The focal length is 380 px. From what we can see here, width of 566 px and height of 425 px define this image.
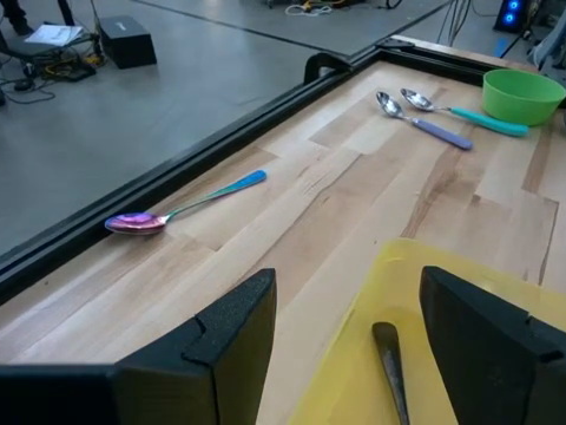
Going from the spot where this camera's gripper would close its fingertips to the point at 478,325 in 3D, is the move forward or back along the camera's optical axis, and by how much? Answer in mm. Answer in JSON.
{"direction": "back", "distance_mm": 36}

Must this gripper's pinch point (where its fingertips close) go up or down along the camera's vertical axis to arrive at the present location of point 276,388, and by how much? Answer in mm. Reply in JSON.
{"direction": "down", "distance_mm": 100}

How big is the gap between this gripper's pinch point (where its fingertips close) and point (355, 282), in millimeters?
228

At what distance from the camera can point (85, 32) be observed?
3.193 meters

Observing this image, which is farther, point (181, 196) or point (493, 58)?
point (493, 58)

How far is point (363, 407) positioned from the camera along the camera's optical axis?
0.817 ft

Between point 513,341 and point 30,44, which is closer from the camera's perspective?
point 513,341

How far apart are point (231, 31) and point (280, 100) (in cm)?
371.5

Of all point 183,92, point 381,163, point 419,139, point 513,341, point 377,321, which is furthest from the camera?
point 183,92

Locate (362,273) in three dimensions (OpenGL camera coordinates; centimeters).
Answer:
(7.1, -5.4, -33.6)

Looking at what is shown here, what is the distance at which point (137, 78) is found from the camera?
300.0cm

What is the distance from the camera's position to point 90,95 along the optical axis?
2.786 metres

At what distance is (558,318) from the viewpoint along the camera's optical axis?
0.234 metres

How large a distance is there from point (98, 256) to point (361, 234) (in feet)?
0.801

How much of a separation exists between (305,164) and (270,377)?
267 millimetres

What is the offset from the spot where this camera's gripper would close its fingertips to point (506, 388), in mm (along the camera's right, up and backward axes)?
(19, -11, 45)

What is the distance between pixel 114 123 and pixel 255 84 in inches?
40.89

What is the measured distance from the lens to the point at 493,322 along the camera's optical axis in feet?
0.222

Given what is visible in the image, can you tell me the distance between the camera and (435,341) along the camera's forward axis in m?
0.093

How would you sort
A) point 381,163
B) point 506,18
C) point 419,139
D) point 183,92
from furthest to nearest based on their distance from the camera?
1. point 506,18
2. point 183,92
3. point 419,139
4. point 381,163

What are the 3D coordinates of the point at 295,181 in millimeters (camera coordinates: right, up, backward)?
(15, 36, -441)

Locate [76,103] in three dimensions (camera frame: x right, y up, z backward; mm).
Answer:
(-1386, 734, -2691)

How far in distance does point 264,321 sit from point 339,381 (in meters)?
0.201

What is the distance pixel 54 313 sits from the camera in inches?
12.31

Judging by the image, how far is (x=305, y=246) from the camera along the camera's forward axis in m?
0.363

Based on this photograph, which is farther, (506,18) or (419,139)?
(506,18)

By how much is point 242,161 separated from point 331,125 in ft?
0.489
